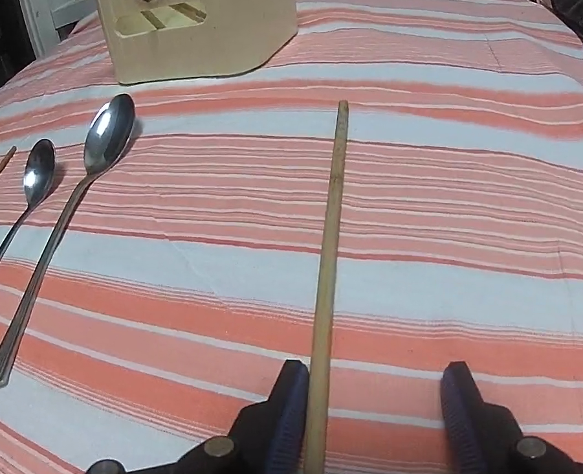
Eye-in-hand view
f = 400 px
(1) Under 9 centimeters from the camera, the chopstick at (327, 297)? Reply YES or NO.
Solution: NO.
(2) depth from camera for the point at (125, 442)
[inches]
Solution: ~4.6 inches.
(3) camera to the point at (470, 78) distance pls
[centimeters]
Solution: ~25.2 centimeters.
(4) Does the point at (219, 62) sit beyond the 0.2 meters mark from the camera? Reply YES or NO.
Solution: YES.
